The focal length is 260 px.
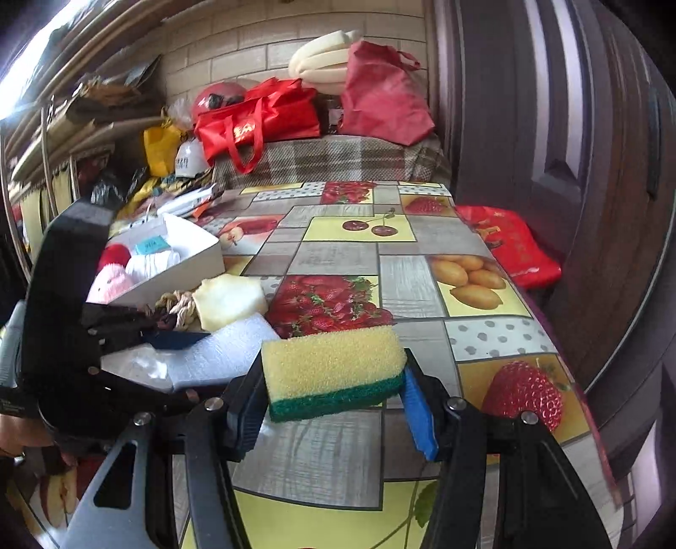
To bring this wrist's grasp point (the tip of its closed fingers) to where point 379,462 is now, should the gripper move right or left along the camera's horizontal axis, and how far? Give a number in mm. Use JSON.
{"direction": "right", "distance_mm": 24}

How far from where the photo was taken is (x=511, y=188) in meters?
0.61

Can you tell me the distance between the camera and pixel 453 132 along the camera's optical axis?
618mm

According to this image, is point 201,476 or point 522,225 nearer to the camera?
point 201,476

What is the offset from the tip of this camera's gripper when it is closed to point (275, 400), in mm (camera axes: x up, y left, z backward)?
(-7, 24, 39)

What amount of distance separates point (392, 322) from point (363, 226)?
218 millimetres

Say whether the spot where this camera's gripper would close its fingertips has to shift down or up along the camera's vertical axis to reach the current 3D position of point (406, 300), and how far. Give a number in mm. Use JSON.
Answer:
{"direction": "up", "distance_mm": 23}

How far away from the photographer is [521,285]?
43.6 centimetres

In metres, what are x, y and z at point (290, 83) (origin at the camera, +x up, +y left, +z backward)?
(0.600, 0.134, -0.593)

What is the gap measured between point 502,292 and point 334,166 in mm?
599

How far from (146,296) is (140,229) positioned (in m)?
0.26

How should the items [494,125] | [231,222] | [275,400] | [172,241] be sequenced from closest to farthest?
[275,400] < [172,241] < [231,222] < [494,125]

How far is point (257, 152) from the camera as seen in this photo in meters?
0.63

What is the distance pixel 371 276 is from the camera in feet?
0.91

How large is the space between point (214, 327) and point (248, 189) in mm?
492

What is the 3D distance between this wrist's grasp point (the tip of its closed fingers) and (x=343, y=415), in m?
0.05

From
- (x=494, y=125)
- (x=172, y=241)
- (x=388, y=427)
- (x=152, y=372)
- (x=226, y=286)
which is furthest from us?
(x=494, y=125)

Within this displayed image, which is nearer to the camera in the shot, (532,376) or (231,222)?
(532,376)

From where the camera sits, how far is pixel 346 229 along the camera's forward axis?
0.39m

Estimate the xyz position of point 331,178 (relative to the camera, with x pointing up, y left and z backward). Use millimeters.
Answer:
(309, 11, -708)

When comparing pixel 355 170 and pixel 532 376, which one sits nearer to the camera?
pixel 532 376

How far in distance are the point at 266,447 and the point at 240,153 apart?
78.0cm

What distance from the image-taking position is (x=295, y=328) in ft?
0.72

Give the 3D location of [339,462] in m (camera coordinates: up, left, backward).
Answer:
(-0.100, -0.002, -0.124)

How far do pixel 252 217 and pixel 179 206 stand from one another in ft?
0.61

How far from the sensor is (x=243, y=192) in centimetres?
58.2

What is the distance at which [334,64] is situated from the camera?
1.896ft
